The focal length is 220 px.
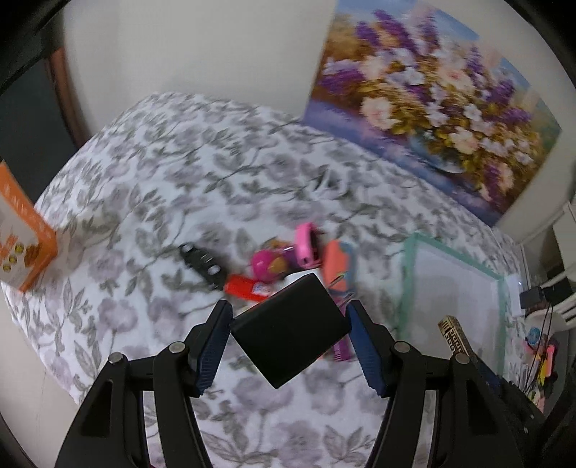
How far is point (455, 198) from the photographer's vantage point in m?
0.43

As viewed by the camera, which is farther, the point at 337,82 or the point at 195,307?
the point at 337,82

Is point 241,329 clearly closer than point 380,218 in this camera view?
Yes

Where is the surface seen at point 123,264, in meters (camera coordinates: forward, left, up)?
(0.245, 0.226, -0.023)

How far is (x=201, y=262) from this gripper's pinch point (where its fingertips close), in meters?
0.15

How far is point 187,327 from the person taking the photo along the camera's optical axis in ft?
0.75

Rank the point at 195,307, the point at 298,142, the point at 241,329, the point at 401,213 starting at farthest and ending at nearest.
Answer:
the point at 298,142
the point at 401,213
the point at 195,307
the point at 241,329

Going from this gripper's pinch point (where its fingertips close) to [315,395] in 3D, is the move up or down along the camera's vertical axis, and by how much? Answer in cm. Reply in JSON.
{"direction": "down", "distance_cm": 13.7}

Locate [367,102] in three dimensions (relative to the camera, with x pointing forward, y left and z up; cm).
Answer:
(36.1, -16.6, 29.9)

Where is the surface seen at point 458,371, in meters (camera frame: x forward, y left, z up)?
(0.051, -0.060, -0.043)

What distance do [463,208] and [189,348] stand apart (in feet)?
2.03

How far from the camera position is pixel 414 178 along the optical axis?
429mm

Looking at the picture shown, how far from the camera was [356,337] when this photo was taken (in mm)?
93

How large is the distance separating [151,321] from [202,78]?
59.3cm

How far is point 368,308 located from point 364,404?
0.13m

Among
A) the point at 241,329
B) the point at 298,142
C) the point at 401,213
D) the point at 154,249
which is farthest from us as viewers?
the point at 298,142

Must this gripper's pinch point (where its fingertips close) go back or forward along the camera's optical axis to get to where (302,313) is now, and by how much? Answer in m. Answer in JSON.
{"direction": "back", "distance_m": 0.029}

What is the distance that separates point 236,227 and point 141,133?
0.35 m

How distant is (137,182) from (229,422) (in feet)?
1.26

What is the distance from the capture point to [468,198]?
409 mm

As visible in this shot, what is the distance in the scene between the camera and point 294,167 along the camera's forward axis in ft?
1.22

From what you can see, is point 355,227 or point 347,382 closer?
point 347,382

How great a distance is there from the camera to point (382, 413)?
21.0 centimetres

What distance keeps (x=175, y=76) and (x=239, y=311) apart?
67.1 centimetres

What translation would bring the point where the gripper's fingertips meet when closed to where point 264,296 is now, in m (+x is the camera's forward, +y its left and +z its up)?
(0.115, 0.025, -0.021)

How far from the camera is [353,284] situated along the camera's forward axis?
28.9 centimetres

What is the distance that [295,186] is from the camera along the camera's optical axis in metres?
0.35
